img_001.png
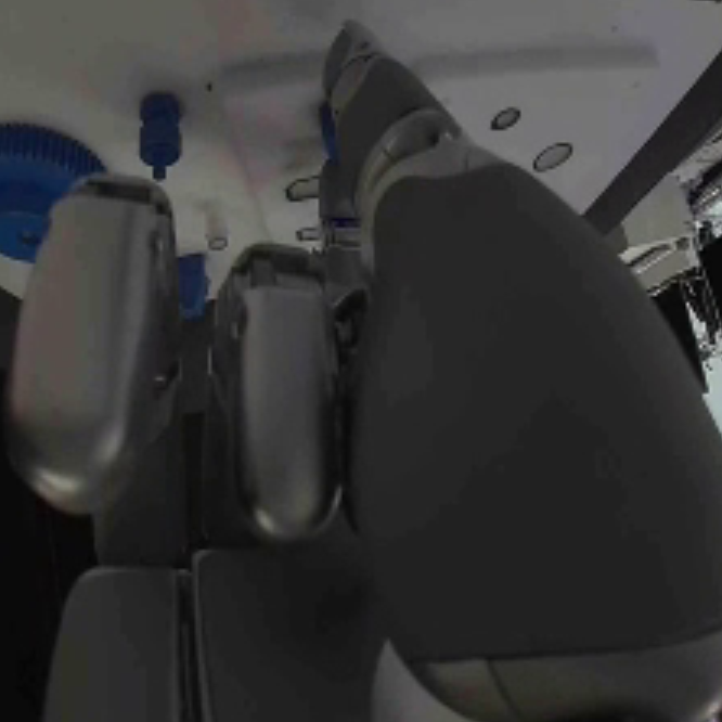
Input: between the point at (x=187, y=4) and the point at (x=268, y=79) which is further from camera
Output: the point at (x=268, y=79)
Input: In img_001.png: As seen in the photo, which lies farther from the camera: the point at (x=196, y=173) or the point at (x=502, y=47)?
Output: the point at (x=196, y=173)
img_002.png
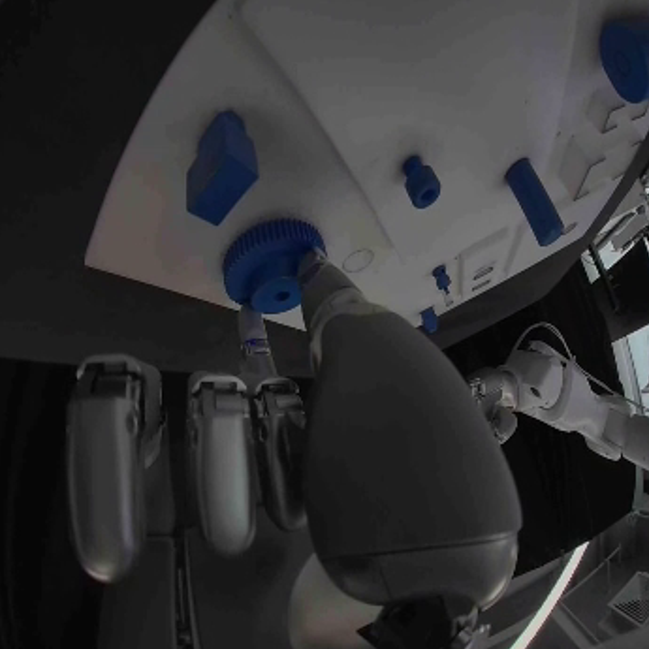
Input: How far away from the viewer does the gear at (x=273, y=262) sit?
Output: 12.1 centimeters
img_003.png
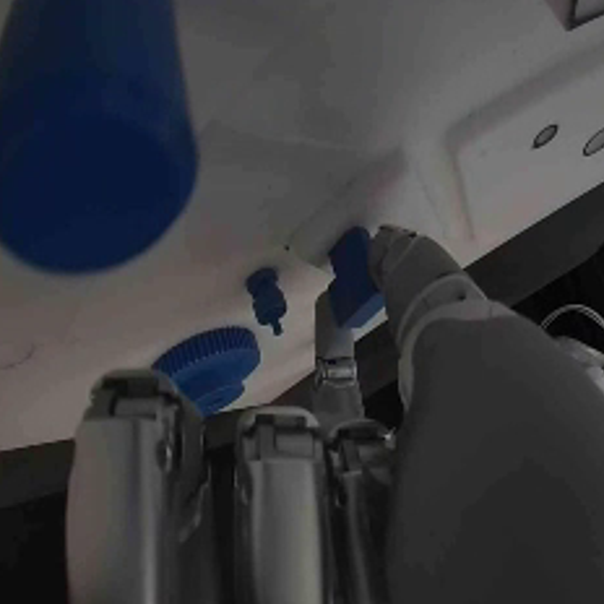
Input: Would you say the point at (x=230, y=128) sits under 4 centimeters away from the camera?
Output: no
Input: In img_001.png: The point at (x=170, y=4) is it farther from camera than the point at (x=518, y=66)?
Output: no
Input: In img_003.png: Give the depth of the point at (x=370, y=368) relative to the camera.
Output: 44.6 centimeters
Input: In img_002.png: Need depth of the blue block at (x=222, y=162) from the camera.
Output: 5.9 centimeters
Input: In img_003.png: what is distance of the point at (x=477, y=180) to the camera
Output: 13.1 centimeters
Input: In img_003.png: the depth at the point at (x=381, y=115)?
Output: 9.8 centimeters
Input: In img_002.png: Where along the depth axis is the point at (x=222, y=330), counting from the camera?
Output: 20.3 centimeters
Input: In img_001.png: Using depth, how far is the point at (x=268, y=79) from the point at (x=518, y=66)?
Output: 8.6 centimeters
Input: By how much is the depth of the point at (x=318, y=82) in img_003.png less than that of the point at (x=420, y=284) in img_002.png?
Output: 16.0 centimeters
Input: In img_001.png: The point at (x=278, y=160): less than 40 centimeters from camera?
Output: yes
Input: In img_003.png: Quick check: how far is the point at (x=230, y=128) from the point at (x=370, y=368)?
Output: 39.1 centimeters
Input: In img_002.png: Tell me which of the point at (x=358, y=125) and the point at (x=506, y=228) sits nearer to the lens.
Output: the point at (x=358, y=125)
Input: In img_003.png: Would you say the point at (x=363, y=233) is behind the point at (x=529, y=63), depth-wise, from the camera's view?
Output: yes
